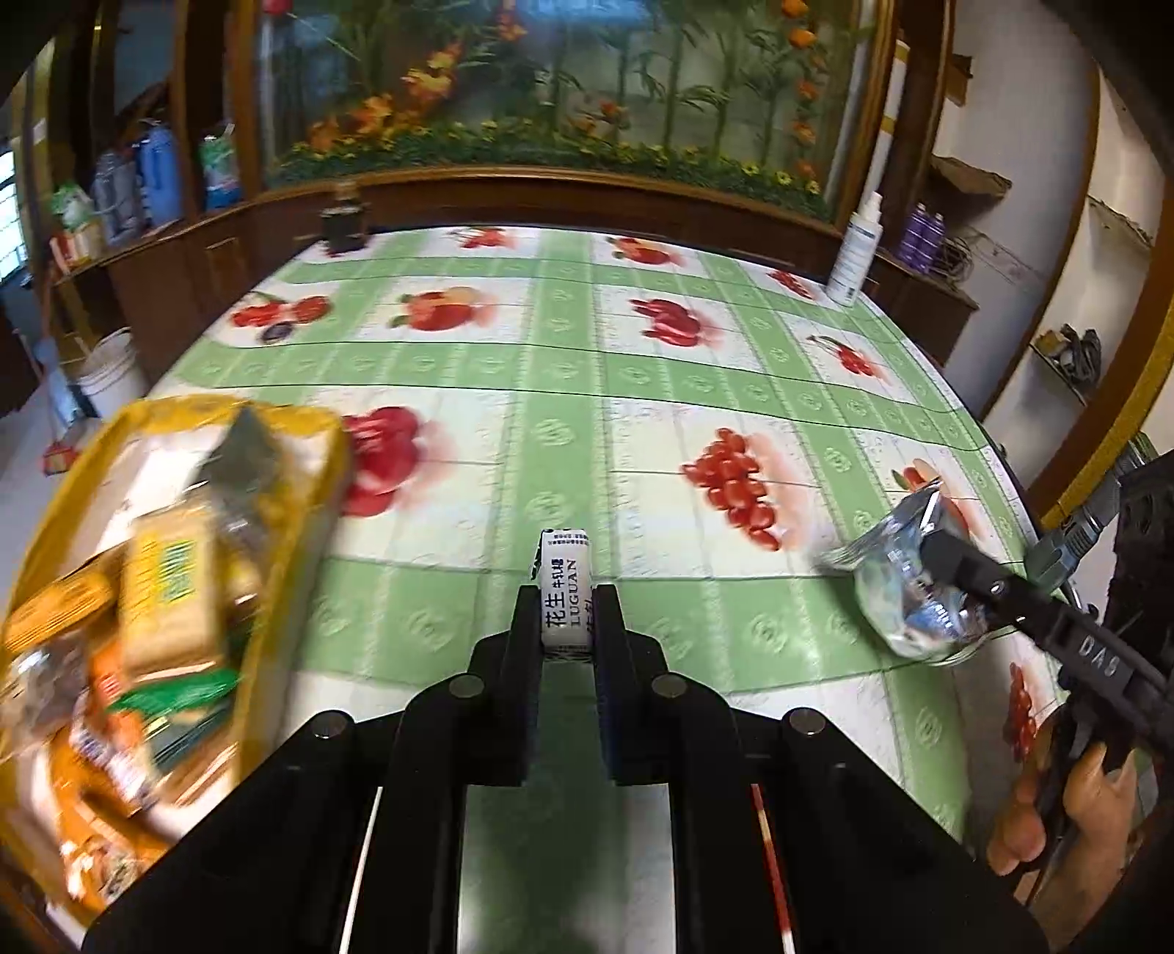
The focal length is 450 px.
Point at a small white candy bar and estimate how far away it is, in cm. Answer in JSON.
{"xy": [563, 588], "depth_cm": 11.3}
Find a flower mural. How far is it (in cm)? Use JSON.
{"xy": [551, 96], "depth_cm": 87.6}
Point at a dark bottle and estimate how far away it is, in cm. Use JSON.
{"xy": [343, 217], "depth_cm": 43.7}
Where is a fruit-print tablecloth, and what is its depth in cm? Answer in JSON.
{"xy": [588, 368], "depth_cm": 31.8}
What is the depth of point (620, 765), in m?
0.06
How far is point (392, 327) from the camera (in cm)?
34.0
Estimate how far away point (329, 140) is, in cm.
86.7
